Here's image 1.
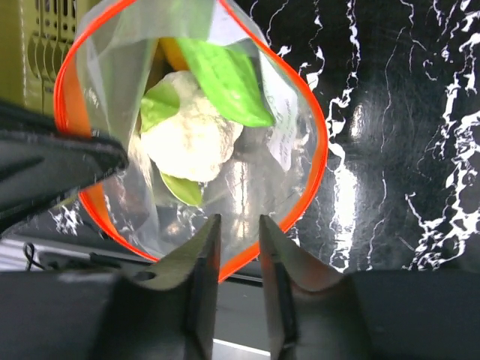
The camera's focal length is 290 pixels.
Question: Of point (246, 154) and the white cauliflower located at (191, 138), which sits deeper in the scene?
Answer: point (246, 154)

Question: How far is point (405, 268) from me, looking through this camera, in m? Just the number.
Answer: 0.370

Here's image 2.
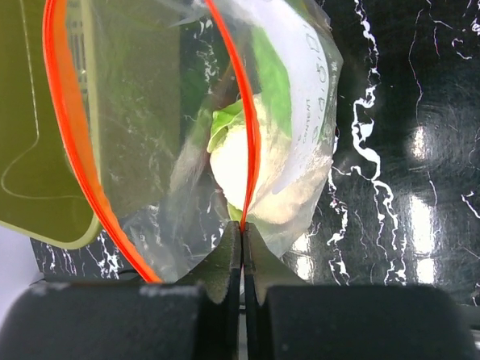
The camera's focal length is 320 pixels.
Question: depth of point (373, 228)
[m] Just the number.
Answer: 0.354

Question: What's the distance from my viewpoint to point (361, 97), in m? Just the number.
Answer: 0.333

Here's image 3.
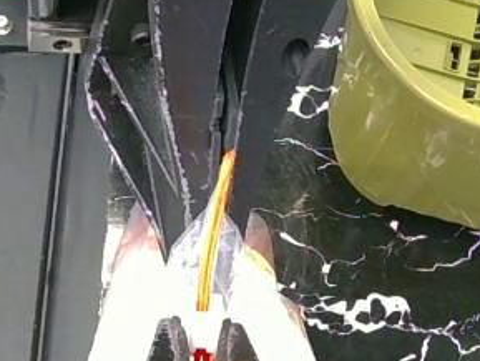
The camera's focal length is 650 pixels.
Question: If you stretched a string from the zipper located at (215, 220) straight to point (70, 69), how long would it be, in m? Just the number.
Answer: 0.347

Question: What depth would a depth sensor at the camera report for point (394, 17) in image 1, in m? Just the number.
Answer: 0.301

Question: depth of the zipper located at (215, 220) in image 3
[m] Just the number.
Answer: 0.164

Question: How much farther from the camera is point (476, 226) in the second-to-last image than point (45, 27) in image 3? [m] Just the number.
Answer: 0.109

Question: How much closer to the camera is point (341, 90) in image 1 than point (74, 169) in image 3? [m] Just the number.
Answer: 0.115

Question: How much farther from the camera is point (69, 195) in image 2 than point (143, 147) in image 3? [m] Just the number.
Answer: 0.293

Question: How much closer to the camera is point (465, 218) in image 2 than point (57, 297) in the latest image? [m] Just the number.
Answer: 0.105

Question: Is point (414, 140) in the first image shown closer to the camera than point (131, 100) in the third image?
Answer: No

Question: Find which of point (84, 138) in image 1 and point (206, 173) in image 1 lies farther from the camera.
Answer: point (206, 173) in image 1

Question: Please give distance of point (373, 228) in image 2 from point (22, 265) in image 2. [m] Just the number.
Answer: 0.758

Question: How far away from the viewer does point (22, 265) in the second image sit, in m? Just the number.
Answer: 0.718

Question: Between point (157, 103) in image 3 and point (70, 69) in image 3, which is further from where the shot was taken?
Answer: point (70, 69) in image 3

